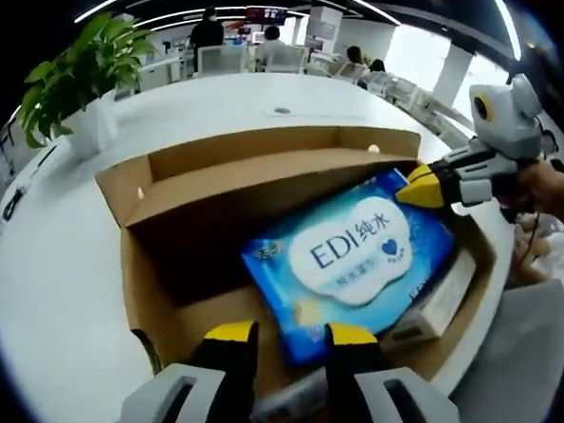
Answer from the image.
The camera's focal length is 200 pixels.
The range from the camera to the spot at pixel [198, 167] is 24.2 centimetres.
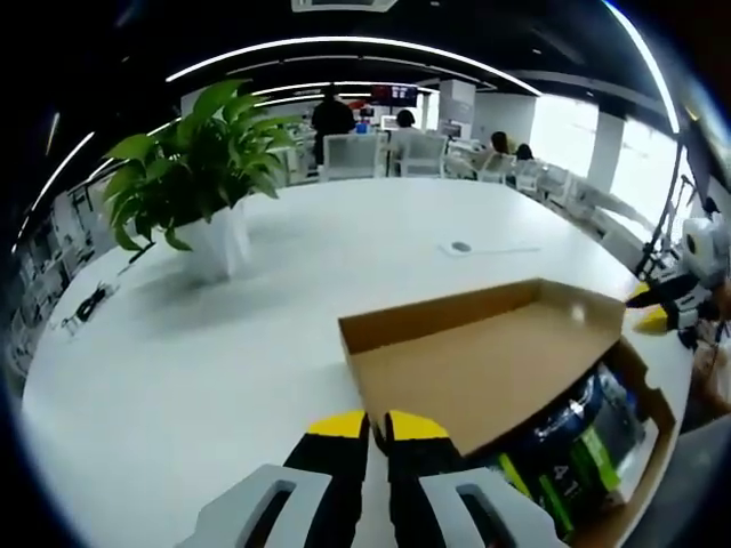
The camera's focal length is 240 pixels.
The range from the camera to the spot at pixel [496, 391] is 16.4 centimetres.
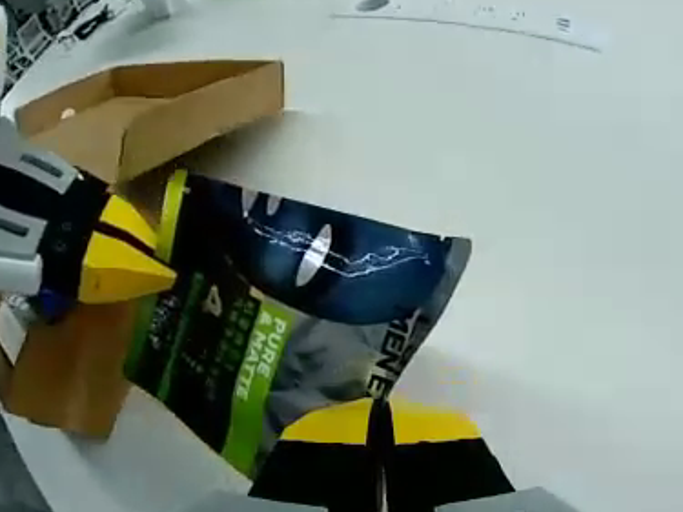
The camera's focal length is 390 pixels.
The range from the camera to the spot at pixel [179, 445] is 20.4 centimetres.
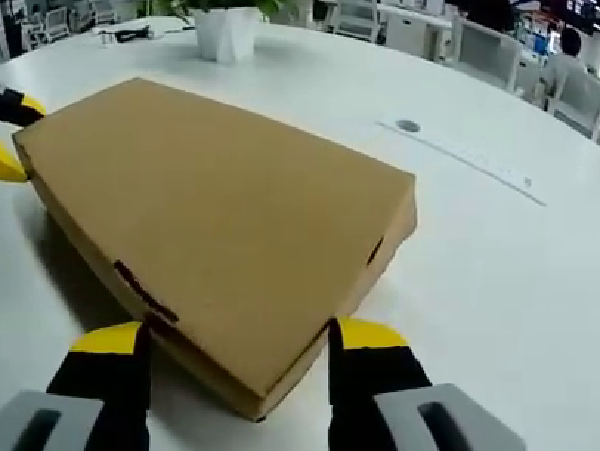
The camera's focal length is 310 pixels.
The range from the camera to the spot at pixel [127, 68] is 58.7 centimetres.
